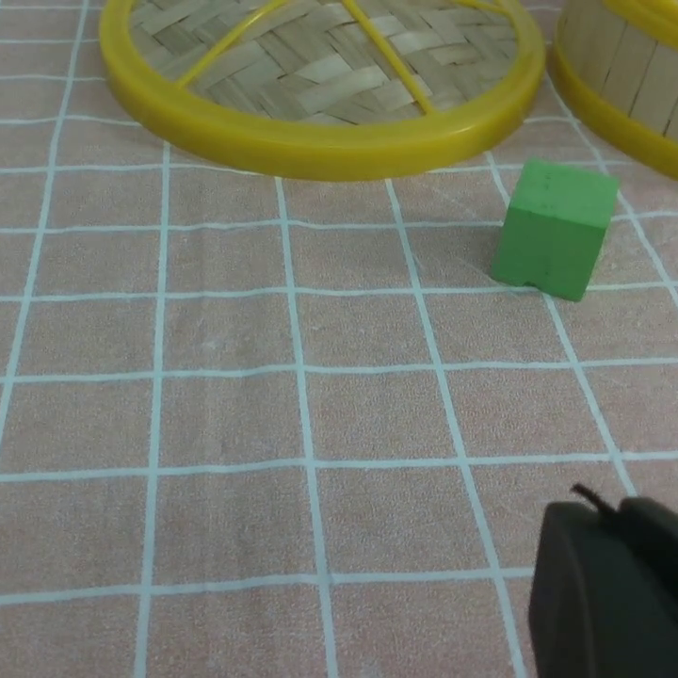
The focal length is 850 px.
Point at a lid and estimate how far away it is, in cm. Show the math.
Location: (322, 141)
Edge pixels: (112, 90), (536, 90)
Size in pixels = 536 − 112 = 424 px
Actual size ≈ 19.2 cm
Distance = focal length × actual size / size in pixels = 850 × 19.2 / 424 = 38.5 cm
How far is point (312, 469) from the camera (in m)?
0.25
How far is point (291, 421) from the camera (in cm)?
26.6
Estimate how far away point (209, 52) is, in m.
0.38
